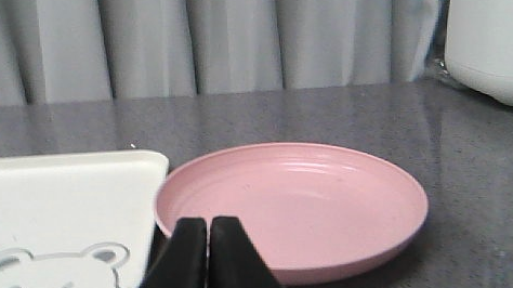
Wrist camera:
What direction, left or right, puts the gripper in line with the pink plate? right
